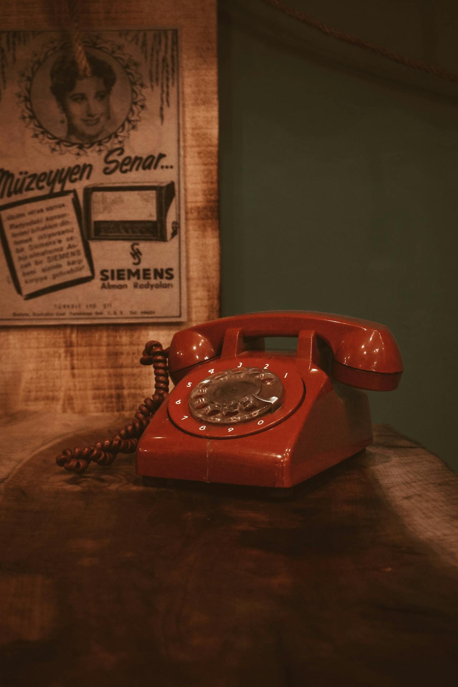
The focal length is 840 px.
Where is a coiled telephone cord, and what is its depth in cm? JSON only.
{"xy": [130, 430], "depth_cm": 70.9}
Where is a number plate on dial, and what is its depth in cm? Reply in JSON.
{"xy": [235, 397], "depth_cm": 66.6}
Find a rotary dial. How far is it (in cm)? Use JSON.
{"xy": [236, 395], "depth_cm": 66.8}
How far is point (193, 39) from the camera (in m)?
0.875
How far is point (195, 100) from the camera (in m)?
0.881
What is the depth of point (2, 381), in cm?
92.0
